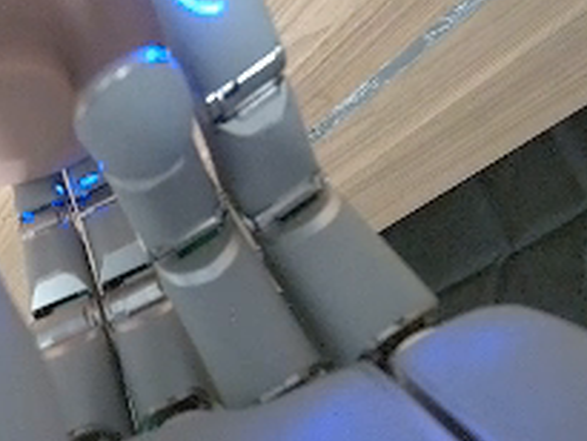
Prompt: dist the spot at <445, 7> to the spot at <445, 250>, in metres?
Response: Roughly 0.354 m.

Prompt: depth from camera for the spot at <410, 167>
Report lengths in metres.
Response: Roughly 0.601 m from the viewpoint.

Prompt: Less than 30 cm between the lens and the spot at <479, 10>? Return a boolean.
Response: false

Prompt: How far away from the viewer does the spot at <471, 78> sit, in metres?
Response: Looks like 0.494 m.

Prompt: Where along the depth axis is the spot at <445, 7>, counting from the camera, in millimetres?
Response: 401 mm.

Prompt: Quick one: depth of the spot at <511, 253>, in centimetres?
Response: Roughly 68.0 cm from the viewpoint.

